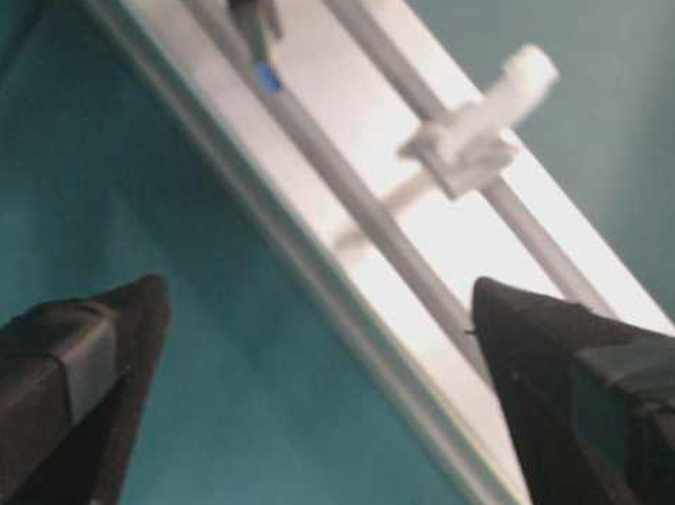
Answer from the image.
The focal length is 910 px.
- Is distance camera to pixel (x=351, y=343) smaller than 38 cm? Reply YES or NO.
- YES
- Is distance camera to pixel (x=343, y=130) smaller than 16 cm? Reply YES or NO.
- NO
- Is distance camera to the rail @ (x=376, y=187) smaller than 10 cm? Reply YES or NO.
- NO
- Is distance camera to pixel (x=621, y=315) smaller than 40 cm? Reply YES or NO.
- YES
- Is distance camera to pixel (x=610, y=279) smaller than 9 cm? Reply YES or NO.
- NO
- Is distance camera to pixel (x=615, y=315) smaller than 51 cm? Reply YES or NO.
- YES
